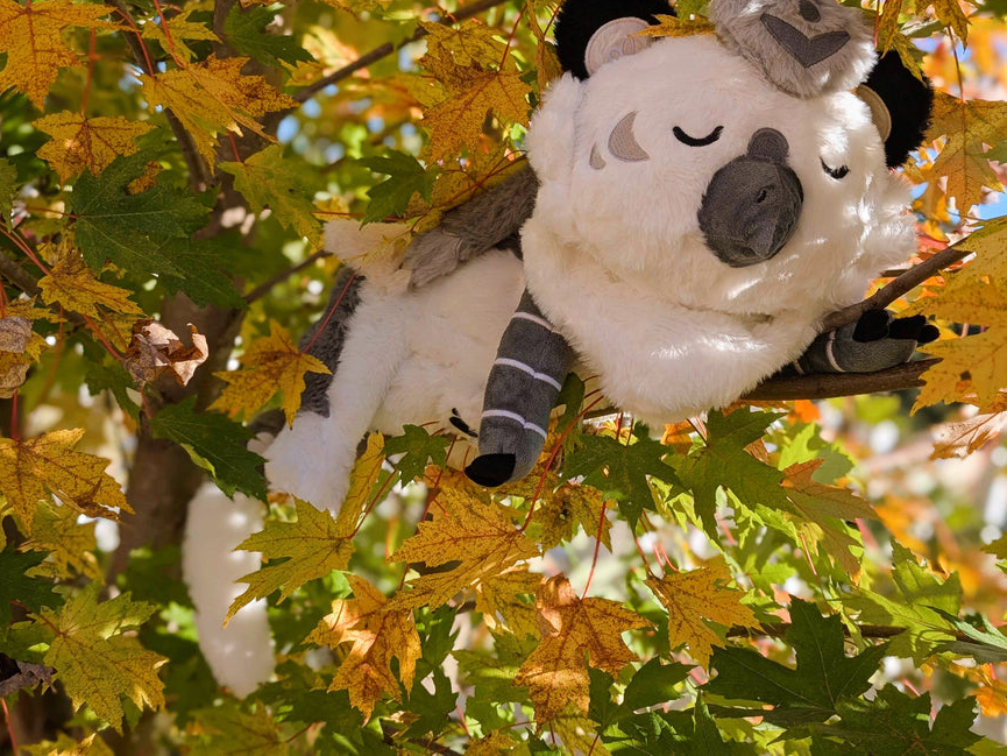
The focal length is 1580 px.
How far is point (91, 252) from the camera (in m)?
0.91
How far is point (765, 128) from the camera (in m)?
0.83
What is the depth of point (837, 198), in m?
0.84
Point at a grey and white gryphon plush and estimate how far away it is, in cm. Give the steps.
Location: (621, 246)
Edges: (185, 556), (894, 55)
Size in the image = √((894 − 185)² + (556 − 55)²) = 868 px
Physical size ≈ 47.0 cm
Distance = focal length × physical size / size in the image = 1580 × 47.0 / 868 = 85.6 cm
